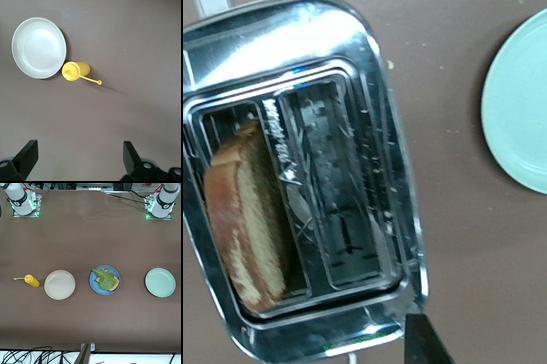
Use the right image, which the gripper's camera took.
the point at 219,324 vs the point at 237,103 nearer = point at 237,103
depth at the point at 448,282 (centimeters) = 51.9
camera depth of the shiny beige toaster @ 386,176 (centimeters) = 28.3
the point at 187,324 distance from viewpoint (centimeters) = 48.6
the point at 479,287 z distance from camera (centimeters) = 52.6
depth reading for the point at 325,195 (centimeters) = 29.7
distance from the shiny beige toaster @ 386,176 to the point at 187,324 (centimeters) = 34.3
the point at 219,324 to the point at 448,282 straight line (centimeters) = 26.9
